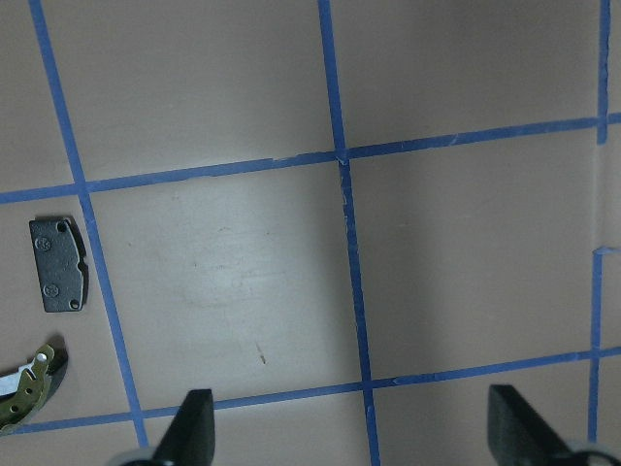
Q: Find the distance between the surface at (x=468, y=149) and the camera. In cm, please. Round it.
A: 42 cm
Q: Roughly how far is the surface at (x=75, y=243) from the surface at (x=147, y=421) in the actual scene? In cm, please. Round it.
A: 20 cm
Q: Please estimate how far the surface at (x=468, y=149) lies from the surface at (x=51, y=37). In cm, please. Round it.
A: 38 cm
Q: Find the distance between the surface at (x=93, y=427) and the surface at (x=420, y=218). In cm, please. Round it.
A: 40 cm
